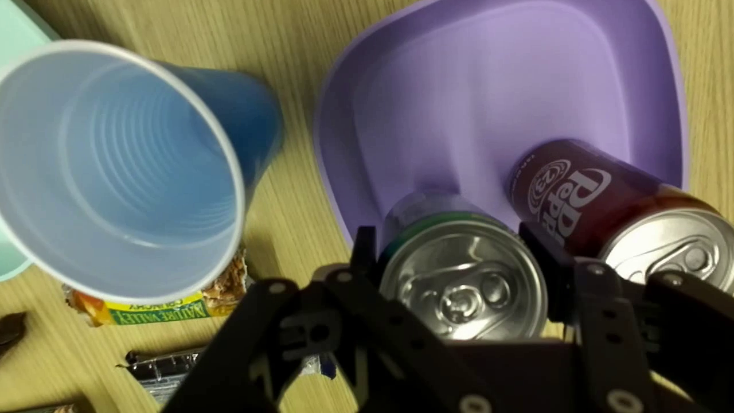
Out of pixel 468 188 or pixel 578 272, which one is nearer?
pixel 578 272

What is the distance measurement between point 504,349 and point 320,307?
0.163ft

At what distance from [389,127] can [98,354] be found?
0.279 metres

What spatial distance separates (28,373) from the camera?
32.9 cm

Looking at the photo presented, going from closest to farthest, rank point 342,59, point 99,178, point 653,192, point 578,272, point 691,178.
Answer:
1. point 578,272
2. point 653,192
3. point 99,178
4. point 342,59
5. point 691,178

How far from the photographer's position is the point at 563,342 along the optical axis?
0.323 ft

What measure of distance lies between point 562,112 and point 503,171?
0.046m

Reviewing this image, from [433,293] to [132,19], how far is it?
8.69 inches

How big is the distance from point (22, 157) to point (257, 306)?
0.113m

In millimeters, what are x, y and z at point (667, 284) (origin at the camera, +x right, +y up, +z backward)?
(82, -21, -116)

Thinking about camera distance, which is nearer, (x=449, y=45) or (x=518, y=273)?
(x=518, y=273)

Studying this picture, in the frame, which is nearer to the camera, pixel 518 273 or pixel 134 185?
pixel 518 273

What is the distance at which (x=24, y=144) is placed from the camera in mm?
150

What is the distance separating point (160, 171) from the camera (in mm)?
207

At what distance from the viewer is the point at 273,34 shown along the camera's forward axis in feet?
0.759

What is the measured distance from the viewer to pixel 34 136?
0.152 m

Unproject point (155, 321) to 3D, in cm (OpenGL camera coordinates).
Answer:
(-14.1, -7.6, -27.7)

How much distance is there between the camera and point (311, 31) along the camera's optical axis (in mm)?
230

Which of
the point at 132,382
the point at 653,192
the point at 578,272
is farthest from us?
the point at 132,382

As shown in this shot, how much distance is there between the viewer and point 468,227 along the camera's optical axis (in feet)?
0.470

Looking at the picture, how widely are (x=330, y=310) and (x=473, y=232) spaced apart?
57mm

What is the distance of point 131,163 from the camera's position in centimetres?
19.4

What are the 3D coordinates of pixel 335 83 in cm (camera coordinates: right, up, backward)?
(-1.8, 6.5, -22.3)
